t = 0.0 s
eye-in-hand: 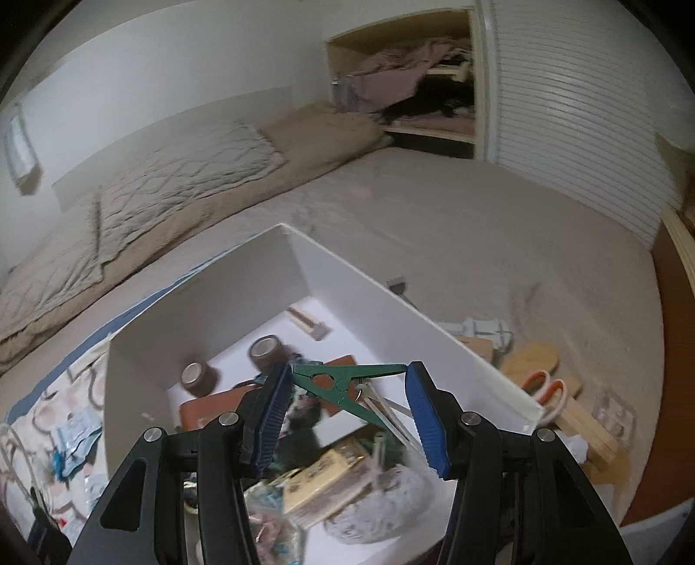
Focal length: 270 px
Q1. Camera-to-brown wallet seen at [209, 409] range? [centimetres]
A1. 24.4 cm

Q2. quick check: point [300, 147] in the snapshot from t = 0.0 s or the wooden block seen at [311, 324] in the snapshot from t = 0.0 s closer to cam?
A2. The wooden block seen at [311, 324] in the snapshot from t = 0.0 s

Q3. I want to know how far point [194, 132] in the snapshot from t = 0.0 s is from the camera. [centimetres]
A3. 73.3 cm

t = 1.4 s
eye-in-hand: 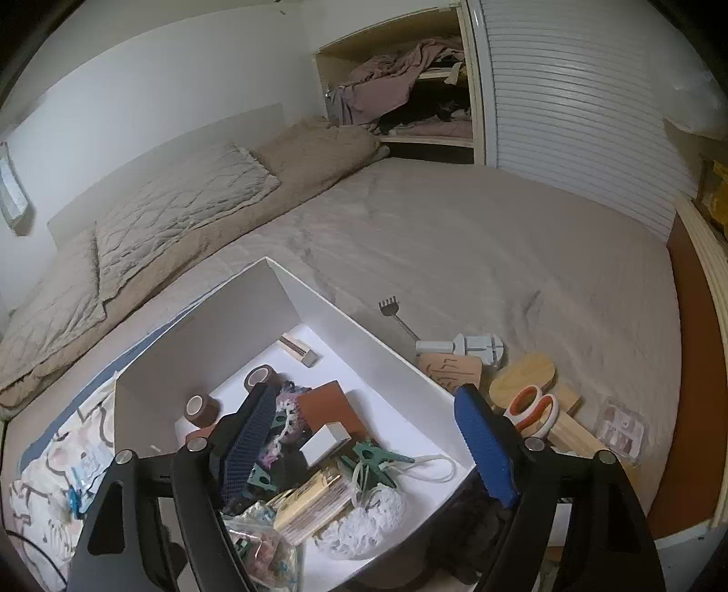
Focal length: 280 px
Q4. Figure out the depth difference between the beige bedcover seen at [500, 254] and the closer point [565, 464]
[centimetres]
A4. 40.8 cm

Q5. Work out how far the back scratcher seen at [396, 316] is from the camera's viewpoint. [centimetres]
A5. 40.6 cm

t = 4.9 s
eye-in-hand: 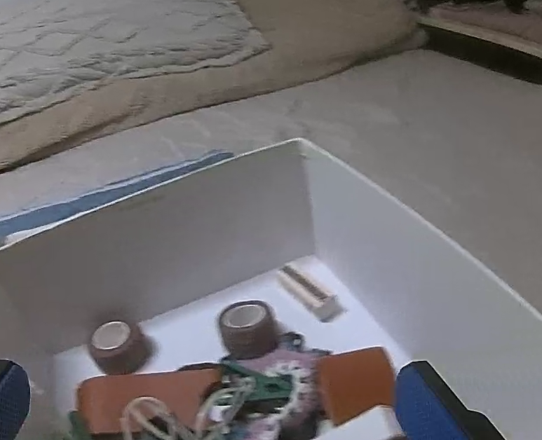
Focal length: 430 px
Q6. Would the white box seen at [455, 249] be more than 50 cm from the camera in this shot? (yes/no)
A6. No

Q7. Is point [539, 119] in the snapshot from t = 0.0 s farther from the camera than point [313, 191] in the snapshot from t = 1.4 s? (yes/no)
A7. No

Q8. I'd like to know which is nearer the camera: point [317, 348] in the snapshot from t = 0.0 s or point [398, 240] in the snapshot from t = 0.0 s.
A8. Point [317, 348] in the snapshot from t = 0.0 s

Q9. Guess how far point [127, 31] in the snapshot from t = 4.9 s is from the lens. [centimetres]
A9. 79.7 cm

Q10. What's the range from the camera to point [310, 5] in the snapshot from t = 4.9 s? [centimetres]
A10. 103.2 cm

